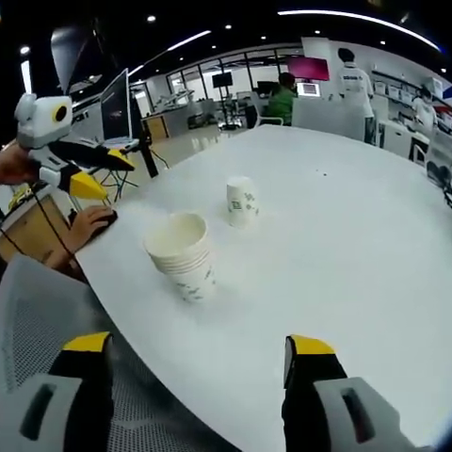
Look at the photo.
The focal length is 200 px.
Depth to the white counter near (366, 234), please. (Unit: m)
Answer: About 0.276 m
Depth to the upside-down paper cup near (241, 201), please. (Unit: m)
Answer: About 0.334 m
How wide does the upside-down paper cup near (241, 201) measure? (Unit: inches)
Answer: About 2.1 in
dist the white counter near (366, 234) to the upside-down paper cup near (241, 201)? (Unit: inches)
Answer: About 10.3 in
